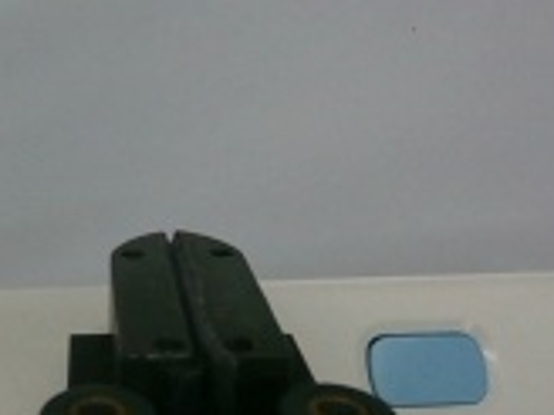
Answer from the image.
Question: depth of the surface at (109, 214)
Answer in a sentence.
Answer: Seen from the camera, the surface at (109, 214) lies at a depth of 15.3 cm.

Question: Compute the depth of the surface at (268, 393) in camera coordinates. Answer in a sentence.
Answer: In camera coordinates, the surface at (268, 393) has a depth of 7.9 cm.

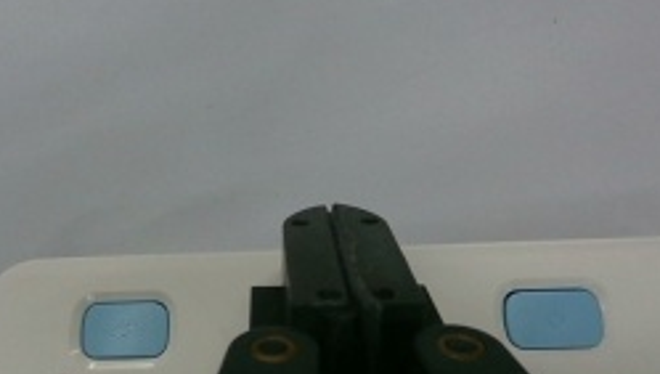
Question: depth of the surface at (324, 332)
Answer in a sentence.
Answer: Seen from the camera, the surface at (324, 332) lies at a depth of 7.7 cm.

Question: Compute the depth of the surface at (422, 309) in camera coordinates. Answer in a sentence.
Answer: In camera coordinates, the surface at (422, 309) has a depth of 7.9 cm.

